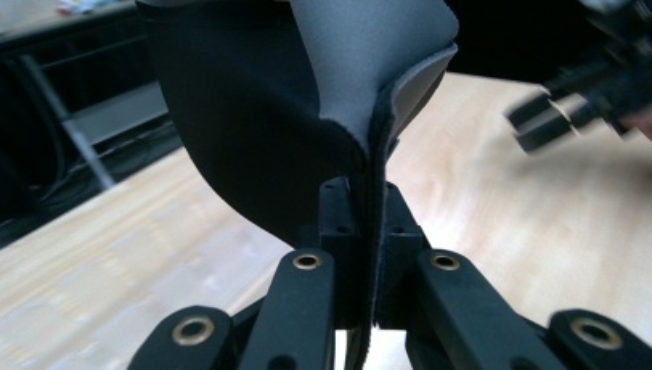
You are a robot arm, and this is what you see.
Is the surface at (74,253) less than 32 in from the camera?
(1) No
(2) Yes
2
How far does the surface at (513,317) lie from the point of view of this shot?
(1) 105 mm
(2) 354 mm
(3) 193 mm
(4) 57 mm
4
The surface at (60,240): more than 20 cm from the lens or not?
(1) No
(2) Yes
2
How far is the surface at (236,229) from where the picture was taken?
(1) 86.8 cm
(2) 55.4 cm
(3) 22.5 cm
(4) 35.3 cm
4
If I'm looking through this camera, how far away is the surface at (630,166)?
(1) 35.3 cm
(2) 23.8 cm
1
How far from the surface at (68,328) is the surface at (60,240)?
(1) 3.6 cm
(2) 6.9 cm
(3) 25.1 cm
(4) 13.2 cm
4
